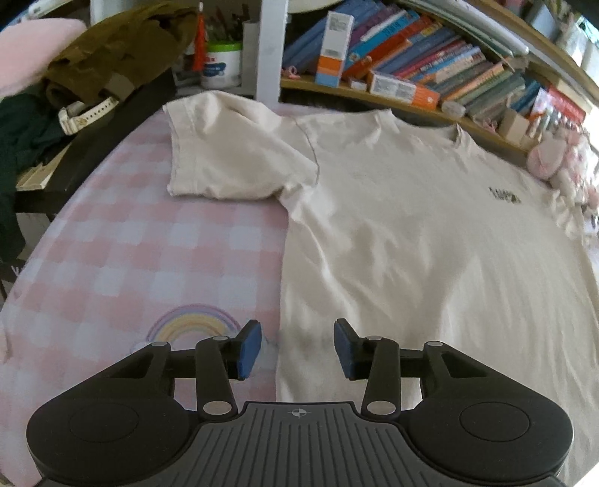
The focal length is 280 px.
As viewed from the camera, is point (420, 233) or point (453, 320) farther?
point (420, 233)

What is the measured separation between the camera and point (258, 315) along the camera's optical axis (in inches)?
6.88

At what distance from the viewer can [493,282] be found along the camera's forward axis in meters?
0.222

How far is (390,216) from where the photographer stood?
261mm

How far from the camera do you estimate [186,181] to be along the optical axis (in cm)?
25.0

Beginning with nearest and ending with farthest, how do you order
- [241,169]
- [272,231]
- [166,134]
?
[272,231] < [241,169] < [166,134]

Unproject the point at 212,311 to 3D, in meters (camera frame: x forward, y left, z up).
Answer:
(0.175, 0.058, -0.035)

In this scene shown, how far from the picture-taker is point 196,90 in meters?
0.465

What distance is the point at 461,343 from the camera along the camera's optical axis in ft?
0.579

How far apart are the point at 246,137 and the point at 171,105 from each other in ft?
0.334

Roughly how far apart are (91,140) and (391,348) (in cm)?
39.9

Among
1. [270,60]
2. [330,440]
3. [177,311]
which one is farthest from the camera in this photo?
[270,60]

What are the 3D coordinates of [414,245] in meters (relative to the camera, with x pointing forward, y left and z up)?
(0.238, -0.103, 0.012)

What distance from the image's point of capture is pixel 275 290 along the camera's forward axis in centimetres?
18.9

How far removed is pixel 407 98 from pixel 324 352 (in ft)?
1.629

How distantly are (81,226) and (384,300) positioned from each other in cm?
27.8

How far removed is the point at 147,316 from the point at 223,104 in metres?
0.250

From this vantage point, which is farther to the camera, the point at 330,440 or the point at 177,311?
the point at 177,311

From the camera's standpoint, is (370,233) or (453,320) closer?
(453,320)

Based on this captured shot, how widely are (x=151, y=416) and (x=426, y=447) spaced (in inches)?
2.43

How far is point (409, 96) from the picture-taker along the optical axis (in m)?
0.443

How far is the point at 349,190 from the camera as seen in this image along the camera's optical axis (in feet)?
0.919

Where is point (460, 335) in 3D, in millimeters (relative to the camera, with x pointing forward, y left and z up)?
(181, -120, -58)
